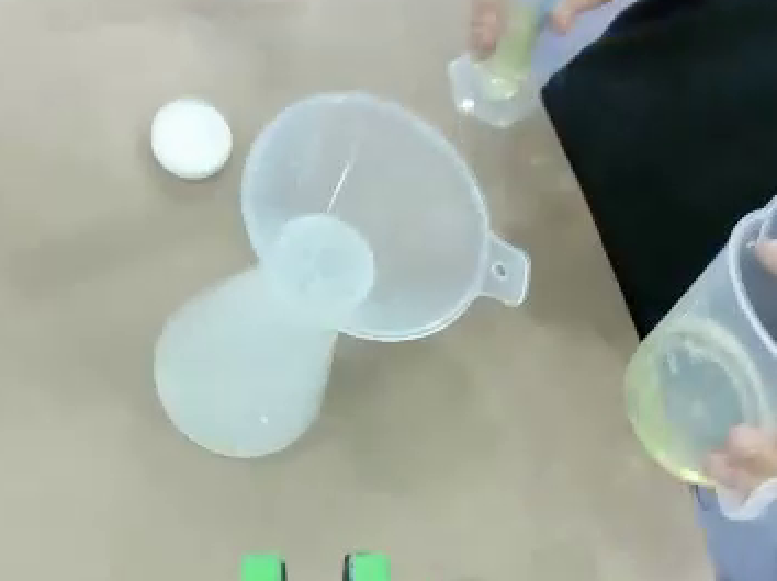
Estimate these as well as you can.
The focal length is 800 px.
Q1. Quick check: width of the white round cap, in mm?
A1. 54

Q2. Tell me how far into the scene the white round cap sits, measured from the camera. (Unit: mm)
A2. 514

